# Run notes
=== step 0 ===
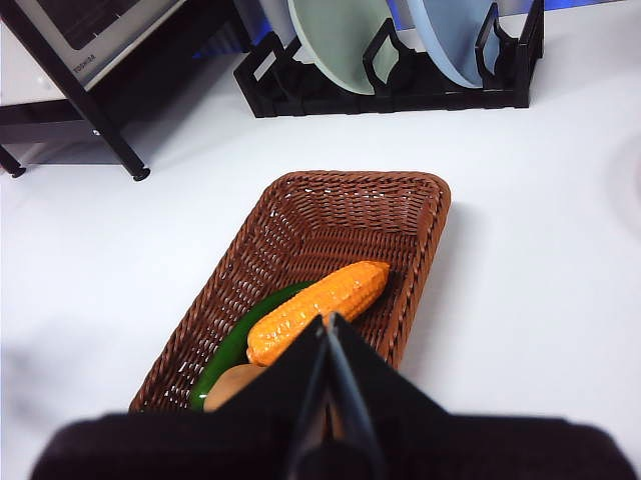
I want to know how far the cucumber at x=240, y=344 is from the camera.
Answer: Approx. 14.8in
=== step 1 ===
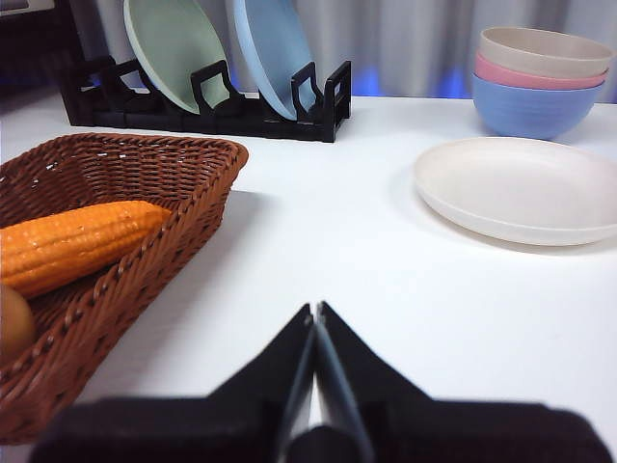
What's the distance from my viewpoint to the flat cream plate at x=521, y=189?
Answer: Approx. 16.9in
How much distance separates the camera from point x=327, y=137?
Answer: Approx. 22.7in
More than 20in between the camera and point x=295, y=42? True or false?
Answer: True
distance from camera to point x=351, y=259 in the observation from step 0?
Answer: Approx. 17.5in
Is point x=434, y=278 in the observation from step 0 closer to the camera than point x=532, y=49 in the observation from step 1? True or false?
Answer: True
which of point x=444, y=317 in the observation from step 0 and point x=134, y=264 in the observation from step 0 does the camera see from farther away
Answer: Point x=134, y=264 in the observation from step 0
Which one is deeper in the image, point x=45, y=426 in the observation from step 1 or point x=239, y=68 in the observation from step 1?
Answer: Point x=239, y=68 in the observation from step 1
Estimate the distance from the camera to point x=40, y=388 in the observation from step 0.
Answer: Approx. 18.7in
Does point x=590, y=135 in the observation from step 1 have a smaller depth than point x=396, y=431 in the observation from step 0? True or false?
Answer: False
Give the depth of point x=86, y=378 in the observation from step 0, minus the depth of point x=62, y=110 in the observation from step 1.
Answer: -10.4in
